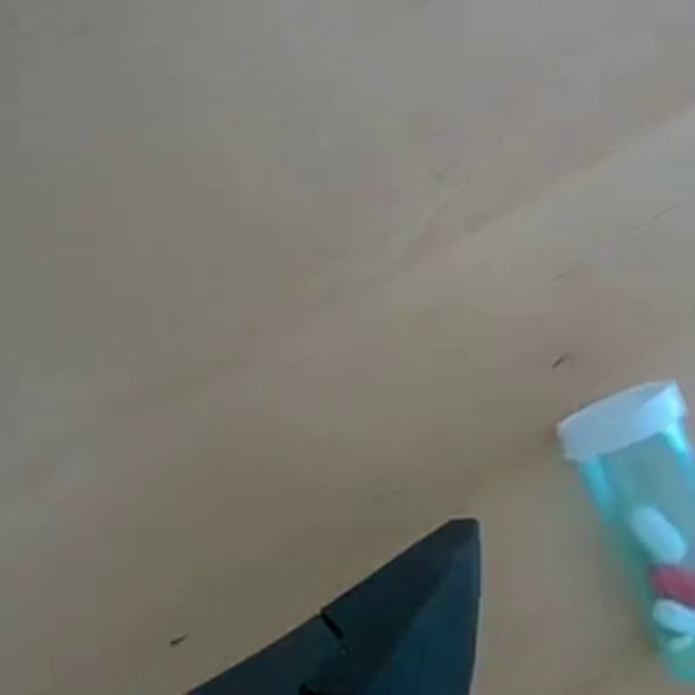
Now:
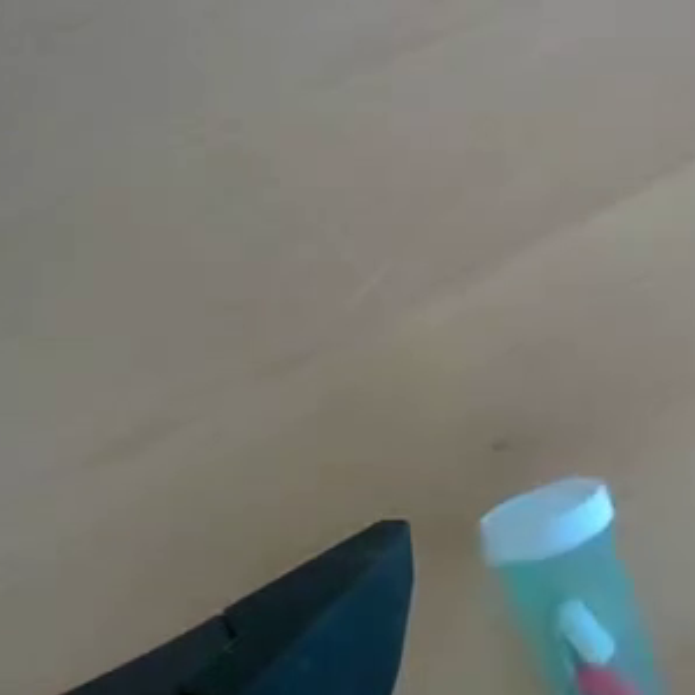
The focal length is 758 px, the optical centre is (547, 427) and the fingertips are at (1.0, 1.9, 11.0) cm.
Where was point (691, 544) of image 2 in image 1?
out of view
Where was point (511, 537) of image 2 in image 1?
[592, 434]
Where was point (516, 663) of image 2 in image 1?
[601, 562]
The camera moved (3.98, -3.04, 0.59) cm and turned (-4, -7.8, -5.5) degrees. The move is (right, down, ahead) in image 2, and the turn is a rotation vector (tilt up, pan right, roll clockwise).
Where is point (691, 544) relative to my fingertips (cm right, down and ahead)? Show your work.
In image 1: out of view, so can't triangulate
Estimated depth ≈ 17.6 cm
Right of the camera = (x − centre x) × depth / focal length = (691 − 547) × 17.6 / 758 = 3.3 cm
Down from the camera = (y − centre y) × depth / focal length = (544 − 427) × 17.6 / 758 = 2.7 cm
From the fingertips = (right, down, depth) − fingertips = (3.3, 2.7, 17.6) − (1.0, 1.9, 11.0) = (2.3, 0.8, 6.6) cm
Between the fingers? no
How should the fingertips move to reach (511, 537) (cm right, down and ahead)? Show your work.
In image 1: (592, 434)
Lens distortion: small
Corrected for the turn = (592, 434) rotated by (4, 7.8, 5.5) degrees = (699, 390)
Shift in x = 699 − 511 = 188 px
Pixels from centre = 699 − 547 = 152 px
Depth = (focal length × move right − pixels from centre × move ahead) / shift = (758 × 3.98 − 152 × 0.59) / 188 = (3016.84 − 89.68) / 188 = 2927.16 / 188 = 15.6 cm
Right of the camera = (x − centre x) × depth / focal length = (511 − 547) × 15.6 / 758 = -0.7 cm
Down from the camera = (y − centre y) × depth / focal length = (537 − 427) × 15.6 / 758 = 2.3 cm
From the fingertips = (right, down, depth) − fingertips = (-0.7, 2.3, 15.6) − (1.0, 1.9, 11.0) = (-1.7, 0.4, 4.6) cm
Between the fingers? no
